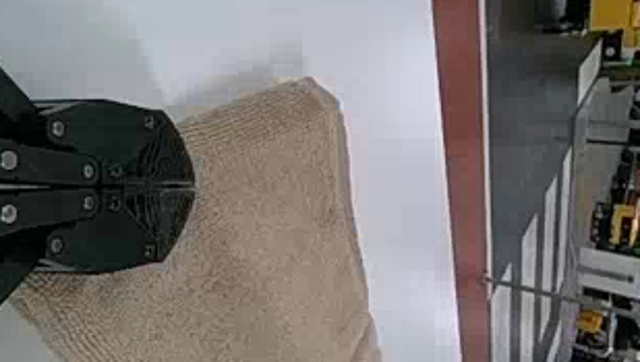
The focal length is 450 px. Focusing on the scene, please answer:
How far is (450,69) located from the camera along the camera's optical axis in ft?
7.952

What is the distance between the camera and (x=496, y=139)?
10.646ft

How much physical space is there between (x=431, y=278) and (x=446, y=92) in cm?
209.3

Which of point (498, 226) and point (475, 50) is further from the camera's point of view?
point (498, 226)

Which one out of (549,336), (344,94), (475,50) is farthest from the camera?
(549,336)

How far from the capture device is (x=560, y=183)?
18.208 feet

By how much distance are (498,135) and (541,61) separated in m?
1.365

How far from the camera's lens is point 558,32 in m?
4.200

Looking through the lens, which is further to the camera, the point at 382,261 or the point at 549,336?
the point at 549,336

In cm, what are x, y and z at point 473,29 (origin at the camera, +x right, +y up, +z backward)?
(91.8, 90.3, -263.5)

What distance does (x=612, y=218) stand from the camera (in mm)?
7928

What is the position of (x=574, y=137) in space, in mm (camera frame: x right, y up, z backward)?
(3513, 600, -5975)

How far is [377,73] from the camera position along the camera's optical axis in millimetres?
358

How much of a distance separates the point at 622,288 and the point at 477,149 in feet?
16.906

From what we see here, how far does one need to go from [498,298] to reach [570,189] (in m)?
3.146

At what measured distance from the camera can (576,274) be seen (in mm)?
6798

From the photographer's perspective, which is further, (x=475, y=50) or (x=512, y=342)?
(x=512, y=342)

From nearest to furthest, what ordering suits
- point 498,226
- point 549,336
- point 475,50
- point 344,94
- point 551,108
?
1. point 344,94
2. point 475,50
3. point 498,226
4. point 551,108
5. point 549,336

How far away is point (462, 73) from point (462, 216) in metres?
0.908

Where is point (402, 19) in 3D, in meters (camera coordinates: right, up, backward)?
(0.070, 0.135, -0.373)

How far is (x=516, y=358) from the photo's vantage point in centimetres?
476.5

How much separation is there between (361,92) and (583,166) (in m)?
7.498

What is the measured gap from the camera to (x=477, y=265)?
3.236m
